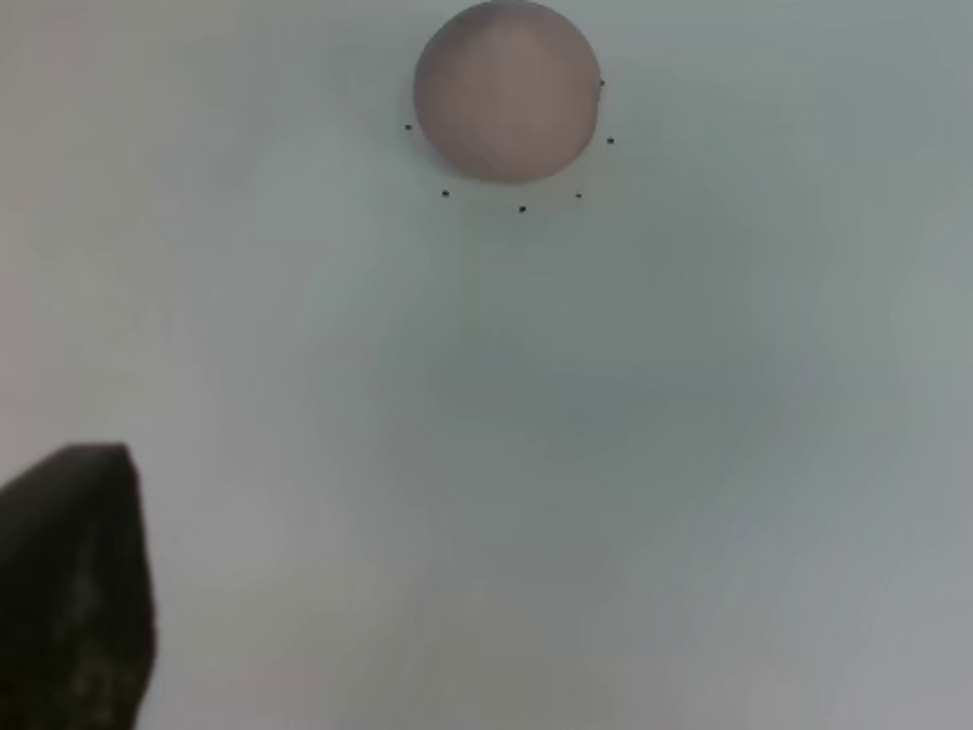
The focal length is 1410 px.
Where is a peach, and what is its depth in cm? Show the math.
Position in the image: (506, 91)
Opposite edges: (413, 92), (601, 92)
Span in pixels = 601 − 413 = 188 px
True span ≈ 6.5 cm
Distance = focal length × true span / span in pixels = 1410 × 6.5 / 188 = 48.8 cm
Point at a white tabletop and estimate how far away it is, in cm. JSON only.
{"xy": [860, 388], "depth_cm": 46.6}
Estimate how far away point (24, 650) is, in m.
0.095
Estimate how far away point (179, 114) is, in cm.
54.6
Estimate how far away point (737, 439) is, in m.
0.451
